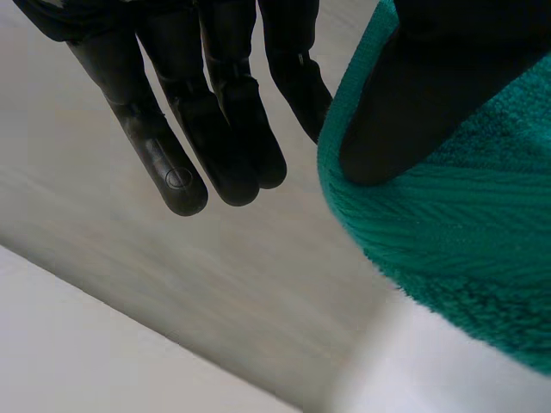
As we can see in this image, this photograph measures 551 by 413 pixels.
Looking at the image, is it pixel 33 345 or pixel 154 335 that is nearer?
pixel 33 345

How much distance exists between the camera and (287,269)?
52.9 cm

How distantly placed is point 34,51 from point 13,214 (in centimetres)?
24.8

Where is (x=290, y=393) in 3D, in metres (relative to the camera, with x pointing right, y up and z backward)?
(0.023, -0.296, -0.539)

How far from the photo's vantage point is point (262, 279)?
52.8 cm

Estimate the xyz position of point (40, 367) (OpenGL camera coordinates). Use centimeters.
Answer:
(-26.6, -17.8, -37.7)

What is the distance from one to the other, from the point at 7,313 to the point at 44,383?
0.119 metres

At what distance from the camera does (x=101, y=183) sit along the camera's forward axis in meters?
0.513

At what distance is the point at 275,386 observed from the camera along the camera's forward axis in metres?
0.538

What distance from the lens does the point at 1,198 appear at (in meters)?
0.509

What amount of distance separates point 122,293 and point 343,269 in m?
0.347

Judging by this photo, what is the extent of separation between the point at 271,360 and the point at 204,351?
107 millimetres

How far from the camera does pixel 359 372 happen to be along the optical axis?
540 millimetres

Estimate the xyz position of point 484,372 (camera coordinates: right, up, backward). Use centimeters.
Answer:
(20.8, -16.4, -33.5)

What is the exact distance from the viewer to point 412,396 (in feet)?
1.353

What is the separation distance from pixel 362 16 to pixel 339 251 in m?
0.362

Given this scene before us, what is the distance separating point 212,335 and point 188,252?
136mm

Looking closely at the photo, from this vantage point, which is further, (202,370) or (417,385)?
(202,370)

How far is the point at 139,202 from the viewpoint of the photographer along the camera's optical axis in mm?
516

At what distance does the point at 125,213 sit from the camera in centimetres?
51.6

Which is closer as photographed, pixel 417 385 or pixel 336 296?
pixel 417 385
